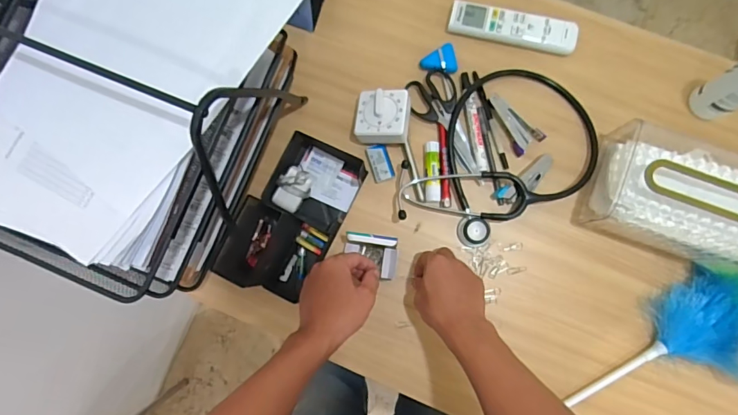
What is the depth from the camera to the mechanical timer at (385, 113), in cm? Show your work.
Edges: (354, 115), (410, 115)
Physical size across the view ≈ 7.6 cm
Size in pixels = 410 − 354 = 56 px
Focal length ≈ 450 px
Distance = focal length × physical size ÷ size in pixels = 450 × 7.6 ÷ 56 = 61.1 cm
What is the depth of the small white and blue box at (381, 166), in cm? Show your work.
Edges: (373, 145), (386, 181)
Physical size across the view ≈ 5.3 cm
Size in pixels = √((386 − 373)² + (181 − 145)²) = 38 px
Distance = focal length × physical size ÷ size in pixels = 450 × 5.3 ÷ 38 = 62.8 cm
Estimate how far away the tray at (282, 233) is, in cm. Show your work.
Edges: (316, 138), (242, 287)
Physical size across the view ≈ 22.7 cm
Size in pixels = √((316 − 242)² + (287 − 138)²) = 166 px
Distance = focal length × physical size ÷ size in pixels = 450 × 22.7 ÷ 166 = 61.5 cm
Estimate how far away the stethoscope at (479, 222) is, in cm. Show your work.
Edges: (562, 86), (460, 241)
Physical size across the view ≈ 25.1 cm
Size in pixels = √((562 − 460)² + (241 − 86)²) = 186 px
Distance = focal length × physical size ÷ size in pixels = 450 × 25.1 ÷ 186 = 60.7 cm
